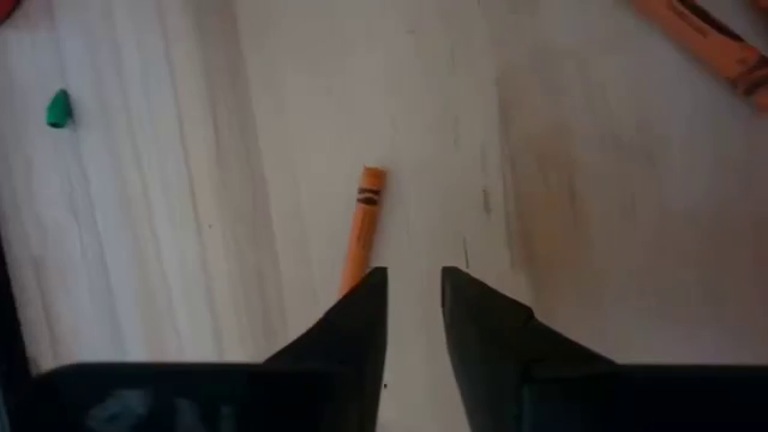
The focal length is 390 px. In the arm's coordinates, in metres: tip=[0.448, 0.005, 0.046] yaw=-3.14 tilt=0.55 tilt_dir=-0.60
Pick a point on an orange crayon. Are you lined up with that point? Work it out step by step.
Orange crayon: pixel (691, 25)
Going straight down, the gripper lands at: (465, 265)
Offset right in the image ≈ 0.066 m
Offset up in the image ≈ 0.073 m
Image right, in the arm's axes = (cos(yaw), sin(yaw)) = (cos(-3.14), sin(-3.14)) = (-1.000, -0.002)
Image up, in the arm's axes = (-sin(yaw), cos(yaw)) = (0.002, -1.000)
Move = offset right × image right + offset up × image up = 0.066 × (-1.000, -0.002) + 0.073 × (0.002, -1.000) = (-0.066, -0.073) m
Goal = tip + move = (0.448, 0.005) + (-0.066, -0.073) = (0.382, -0.068) m
Distance to move = √((-0.066)² + (-0.073)²) = 0.098 m
Lined up (within 0.02 m)? 0.098 ≥ 0.02, so no
